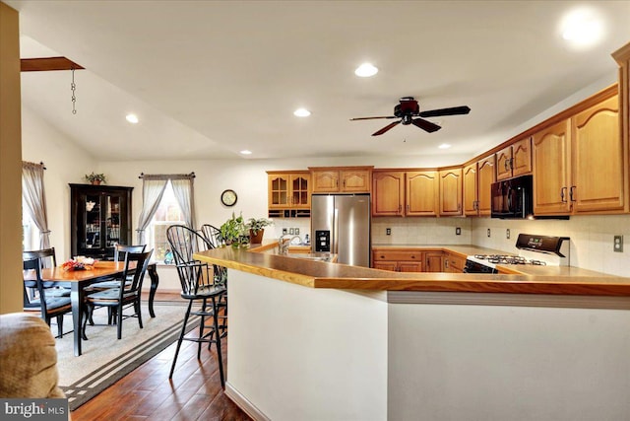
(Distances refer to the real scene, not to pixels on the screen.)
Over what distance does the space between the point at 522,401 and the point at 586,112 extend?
205cm

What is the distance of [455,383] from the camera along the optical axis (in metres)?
1.43

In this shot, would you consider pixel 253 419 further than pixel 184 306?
No

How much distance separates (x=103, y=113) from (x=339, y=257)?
4.19m

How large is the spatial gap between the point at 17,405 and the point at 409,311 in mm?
1329

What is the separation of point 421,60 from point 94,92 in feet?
14.7

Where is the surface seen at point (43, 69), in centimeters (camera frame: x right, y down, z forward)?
(-300, -156, 379)

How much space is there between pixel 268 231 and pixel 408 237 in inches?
97.7

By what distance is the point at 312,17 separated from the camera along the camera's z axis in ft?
5.76

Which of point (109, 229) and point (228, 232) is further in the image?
point (109, 229)

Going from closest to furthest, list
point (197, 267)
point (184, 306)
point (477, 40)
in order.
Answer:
point (477, 40)
point (197, 267)
point (184, 306)

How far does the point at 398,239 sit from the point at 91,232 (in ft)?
17.4

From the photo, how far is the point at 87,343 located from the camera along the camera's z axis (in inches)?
143

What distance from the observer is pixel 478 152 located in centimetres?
545

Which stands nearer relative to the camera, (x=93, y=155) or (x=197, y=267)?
(x=197, y=267)

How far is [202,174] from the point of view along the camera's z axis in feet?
20.7

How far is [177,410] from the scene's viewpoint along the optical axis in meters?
2.34

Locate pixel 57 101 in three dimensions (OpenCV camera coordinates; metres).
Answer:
(-3.71, -1.58, 4.94)

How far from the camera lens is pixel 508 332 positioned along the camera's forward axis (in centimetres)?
141

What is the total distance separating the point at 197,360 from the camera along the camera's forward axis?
3.15 m

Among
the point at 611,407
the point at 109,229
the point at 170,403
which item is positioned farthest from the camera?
the point at 109,229

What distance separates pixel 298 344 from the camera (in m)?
1.85

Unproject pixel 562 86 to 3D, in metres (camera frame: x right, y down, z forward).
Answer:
(1.99, -1.00, 2.75)
